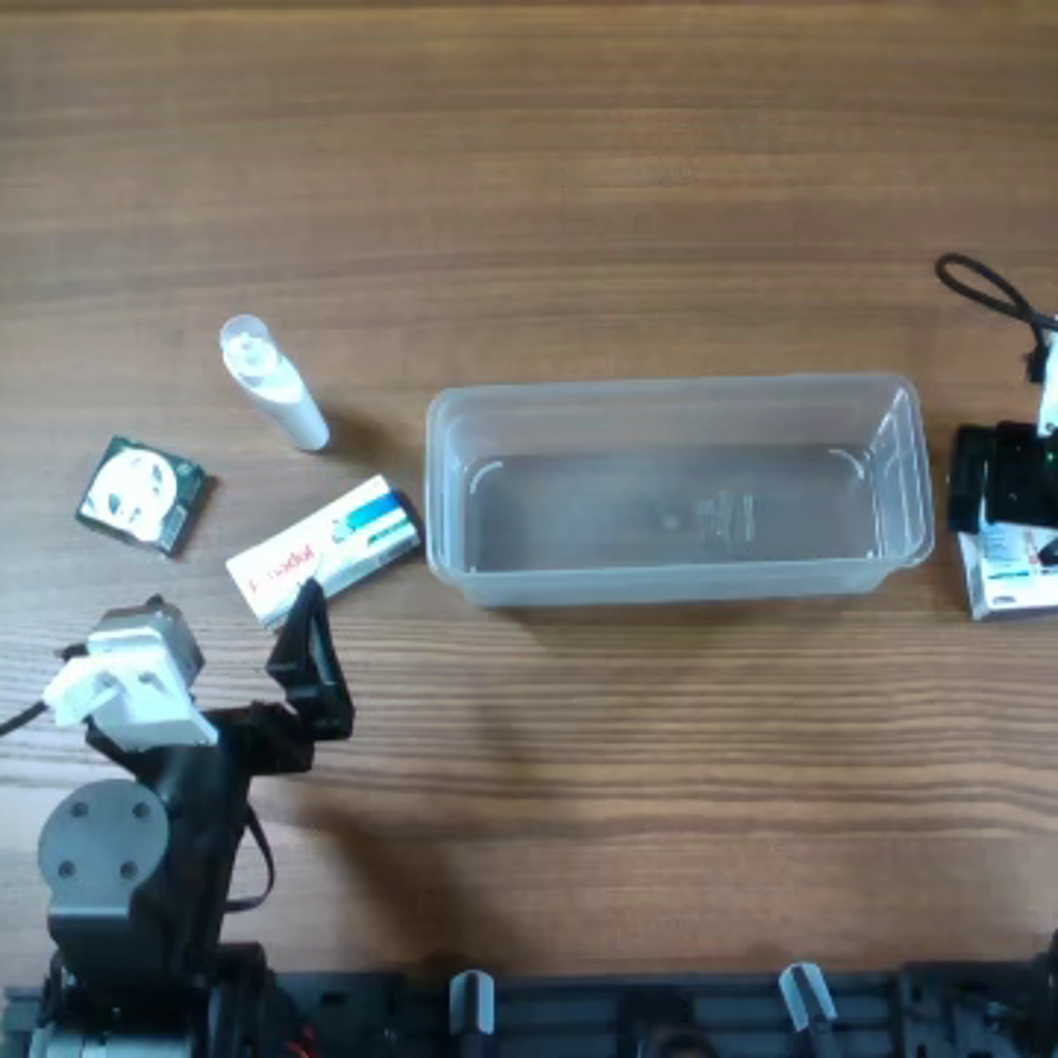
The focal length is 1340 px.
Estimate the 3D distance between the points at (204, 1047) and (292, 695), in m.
0.177
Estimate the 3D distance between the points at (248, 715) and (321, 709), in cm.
4.3
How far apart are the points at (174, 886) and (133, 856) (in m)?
0.034
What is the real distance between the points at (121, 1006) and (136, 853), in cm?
9.1
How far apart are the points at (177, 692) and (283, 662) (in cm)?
6.1
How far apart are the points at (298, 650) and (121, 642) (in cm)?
11.6
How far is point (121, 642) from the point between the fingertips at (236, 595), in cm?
6.7
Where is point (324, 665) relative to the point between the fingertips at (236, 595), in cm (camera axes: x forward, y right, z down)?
-2.6, 5.6, 3.8
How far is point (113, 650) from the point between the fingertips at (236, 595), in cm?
7.3
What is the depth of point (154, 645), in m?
0.772
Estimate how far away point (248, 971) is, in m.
0.696
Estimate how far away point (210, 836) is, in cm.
66.8
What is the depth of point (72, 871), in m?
0.577
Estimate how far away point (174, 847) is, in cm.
59.6
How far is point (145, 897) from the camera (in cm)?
58.8
